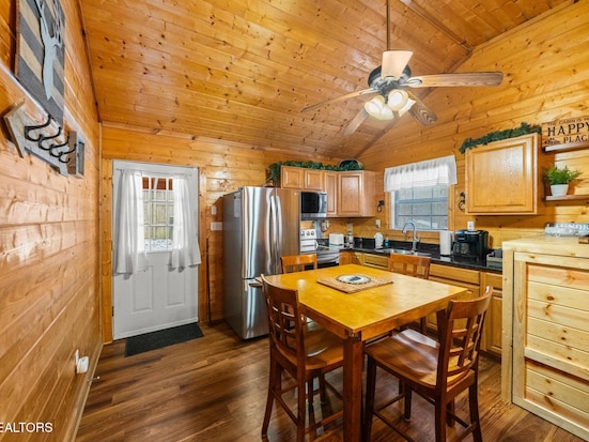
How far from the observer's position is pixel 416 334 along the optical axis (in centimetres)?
178

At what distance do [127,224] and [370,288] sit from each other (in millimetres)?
2819

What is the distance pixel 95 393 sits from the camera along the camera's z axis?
6.95ft

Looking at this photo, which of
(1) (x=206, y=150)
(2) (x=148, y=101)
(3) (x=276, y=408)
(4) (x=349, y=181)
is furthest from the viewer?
(4) (x=349, y=181)

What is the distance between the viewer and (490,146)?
2.65m

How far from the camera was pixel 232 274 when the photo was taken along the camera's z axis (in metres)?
3.27

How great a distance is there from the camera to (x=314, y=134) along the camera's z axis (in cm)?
395

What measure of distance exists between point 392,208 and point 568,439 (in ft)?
9.72

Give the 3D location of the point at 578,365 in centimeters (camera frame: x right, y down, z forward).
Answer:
(183, 93, 164)

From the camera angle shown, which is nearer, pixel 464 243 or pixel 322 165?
pixel 464 243

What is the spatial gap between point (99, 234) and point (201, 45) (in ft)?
7.39

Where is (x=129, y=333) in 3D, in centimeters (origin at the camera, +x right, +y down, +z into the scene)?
(-194, 133, 311)

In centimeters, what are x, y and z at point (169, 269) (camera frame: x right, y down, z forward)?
(-159, 61, 336)

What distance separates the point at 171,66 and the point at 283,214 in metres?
1.91

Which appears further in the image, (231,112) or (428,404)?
(231,112)

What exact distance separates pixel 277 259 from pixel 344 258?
1213mm

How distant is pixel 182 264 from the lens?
11.1 feet

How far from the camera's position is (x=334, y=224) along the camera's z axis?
180 inches

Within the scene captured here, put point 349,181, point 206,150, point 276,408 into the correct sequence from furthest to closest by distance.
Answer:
point 349,181 → point 206,150 → point 276,408

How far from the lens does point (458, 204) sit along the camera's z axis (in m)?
3.28

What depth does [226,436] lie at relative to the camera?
5.54 ft

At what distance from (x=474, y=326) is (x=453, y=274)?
1.68 metres

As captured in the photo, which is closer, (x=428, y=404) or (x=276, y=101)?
(x=428, y=404)
